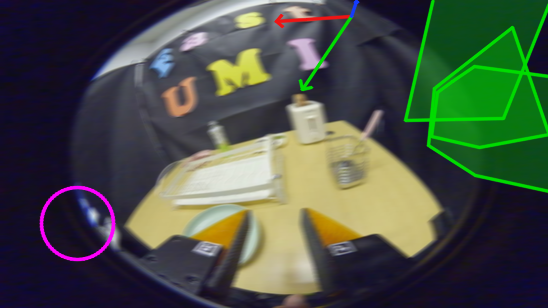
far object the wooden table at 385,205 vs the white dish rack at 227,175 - the white dish rack
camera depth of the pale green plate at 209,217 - 10.5 in
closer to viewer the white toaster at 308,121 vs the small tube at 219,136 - the white toaster
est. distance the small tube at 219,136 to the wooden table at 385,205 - 26.5 in
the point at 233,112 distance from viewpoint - 31.0 in
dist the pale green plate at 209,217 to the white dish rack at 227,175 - 8.8 in
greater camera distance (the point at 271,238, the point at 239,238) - the point at 271,238
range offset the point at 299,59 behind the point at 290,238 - 16.6 in
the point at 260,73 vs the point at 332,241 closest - the point at 332,241
